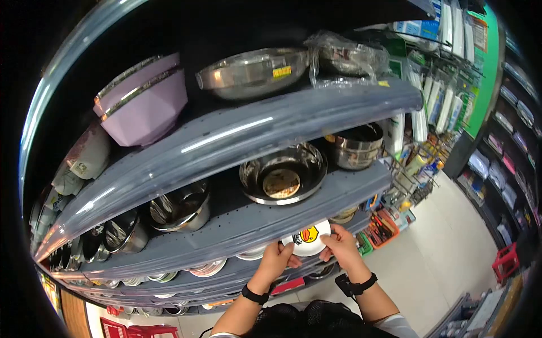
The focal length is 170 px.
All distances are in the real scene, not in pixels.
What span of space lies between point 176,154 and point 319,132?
0.17 m

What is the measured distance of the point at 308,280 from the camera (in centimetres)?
115.3

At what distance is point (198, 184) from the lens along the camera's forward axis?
1.319 ft

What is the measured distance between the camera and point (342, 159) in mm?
414

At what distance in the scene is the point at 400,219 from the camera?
1387 millimetres

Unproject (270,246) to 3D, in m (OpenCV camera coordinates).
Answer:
(-0.034, 0.168, 0.387)

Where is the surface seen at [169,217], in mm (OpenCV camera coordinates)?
(-308, 110, 378)

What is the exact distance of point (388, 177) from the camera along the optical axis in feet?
1.32

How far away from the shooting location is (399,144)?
411 mm

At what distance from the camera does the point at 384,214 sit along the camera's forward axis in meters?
1.35

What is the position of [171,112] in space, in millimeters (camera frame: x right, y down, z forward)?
(-145, -81, 176)

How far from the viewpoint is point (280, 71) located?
0.15 meters

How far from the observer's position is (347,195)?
37.5 centimetres
